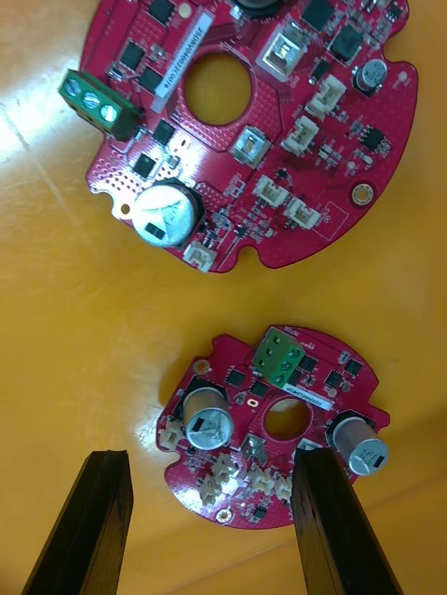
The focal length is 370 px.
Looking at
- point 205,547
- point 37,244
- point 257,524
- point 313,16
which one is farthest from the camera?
point 205,547

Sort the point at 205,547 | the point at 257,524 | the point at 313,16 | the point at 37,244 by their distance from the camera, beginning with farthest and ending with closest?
1. the point at 205,547
2. the point at 257,524
3. the point at 37,244
4. the point at 313,16

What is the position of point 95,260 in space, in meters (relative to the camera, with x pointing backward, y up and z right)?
(-0.121, 0.009, -0.039)

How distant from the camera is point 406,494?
177 mm

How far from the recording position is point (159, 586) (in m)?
0.19

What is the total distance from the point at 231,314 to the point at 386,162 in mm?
68

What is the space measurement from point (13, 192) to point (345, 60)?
101 mm

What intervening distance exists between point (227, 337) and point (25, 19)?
110mm

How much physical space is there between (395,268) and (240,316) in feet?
0.19

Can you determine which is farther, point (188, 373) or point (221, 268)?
point (188, 373)

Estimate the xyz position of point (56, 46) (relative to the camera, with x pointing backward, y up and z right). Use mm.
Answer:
(-98, 65, -43)

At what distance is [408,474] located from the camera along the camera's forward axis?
0.17 m

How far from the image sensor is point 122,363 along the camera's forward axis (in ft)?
0.45

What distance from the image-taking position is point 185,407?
0.13 meters

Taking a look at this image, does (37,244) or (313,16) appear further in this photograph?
(37,244)

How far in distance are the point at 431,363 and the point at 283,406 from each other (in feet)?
0.21

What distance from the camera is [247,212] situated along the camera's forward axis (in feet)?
0.35

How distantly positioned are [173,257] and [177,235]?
0.03m

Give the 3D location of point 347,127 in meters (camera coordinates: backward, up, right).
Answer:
(-0.099, 0.044, 0.036)

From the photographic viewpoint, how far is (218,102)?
4.09 inches

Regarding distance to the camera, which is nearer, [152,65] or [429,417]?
[152,65]

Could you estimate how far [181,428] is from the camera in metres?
0.13

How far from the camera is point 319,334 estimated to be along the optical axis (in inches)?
5.35
